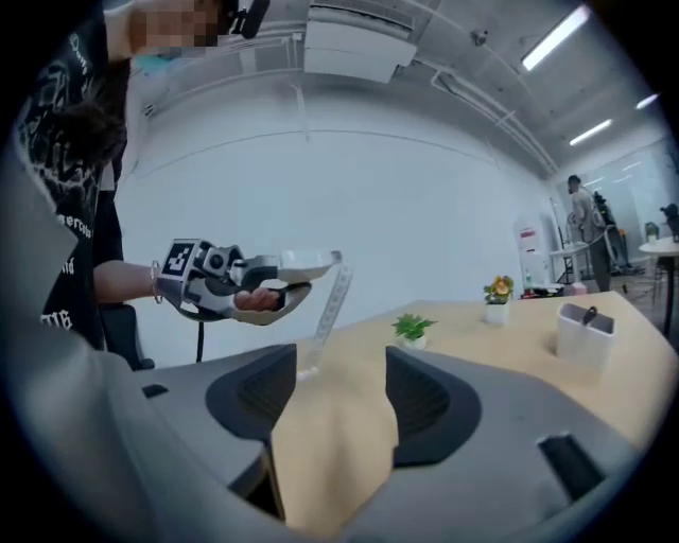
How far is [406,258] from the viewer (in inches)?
42.06

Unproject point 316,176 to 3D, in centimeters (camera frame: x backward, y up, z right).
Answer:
(-103.9, 64.4, -16.0)

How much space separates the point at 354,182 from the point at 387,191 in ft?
0.85

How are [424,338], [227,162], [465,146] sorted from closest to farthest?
[424,338]
[227,162]
[465,146]

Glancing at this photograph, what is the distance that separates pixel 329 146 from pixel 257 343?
1498mm

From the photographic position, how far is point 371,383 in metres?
0.29

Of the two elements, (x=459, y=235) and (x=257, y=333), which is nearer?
(x=257, y=333)

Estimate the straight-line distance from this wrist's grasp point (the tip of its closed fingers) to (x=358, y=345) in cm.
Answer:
44.6

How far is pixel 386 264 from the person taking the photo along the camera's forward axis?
1036 mm

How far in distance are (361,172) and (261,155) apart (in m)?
0.77

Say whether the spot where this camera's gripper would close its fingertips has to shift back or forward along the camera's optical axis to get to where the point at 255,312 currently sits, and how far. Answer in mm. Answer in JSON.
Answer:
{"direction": "forward", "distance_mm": 48}

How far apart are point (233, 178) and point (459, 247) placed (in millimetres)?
1870

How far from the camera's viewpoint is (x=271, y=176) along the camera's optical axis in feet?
3.24

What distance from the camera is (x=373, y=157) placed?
114.7 cm

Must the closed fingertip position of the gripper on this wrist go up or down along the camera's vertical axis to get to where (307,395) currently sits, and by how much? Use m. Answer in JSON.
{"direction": "down", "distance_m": 0.212}

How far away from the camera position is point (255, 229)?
3.044 ft

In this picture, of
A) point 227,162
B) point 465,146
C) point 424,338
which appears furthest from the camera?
point 465,146

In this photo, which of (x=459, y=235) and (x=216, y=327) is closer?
(x=216, y=327)

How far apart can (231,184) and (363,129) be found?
1208mm

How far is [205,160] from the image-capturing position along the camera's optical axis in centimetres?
91.5

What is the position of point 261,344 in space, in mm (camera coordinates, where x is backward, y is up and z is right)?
(-855, -466, -470)

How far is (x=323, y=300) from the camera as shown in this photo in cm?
94.5

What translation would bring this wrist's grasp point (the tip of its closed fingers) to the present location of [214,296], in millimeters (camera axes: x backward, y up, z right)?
(-25, 24, -114)

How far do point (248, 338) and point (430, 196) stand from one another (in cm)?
171.4

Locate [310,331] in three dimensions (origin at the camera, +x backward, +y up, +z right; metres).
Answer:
(-0.911, -0.386, -0.174)

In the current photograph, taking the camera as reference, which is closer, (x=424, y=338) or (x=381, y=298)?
(x=424, y=338)

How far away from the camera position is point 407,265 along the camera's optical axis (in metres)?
1.06
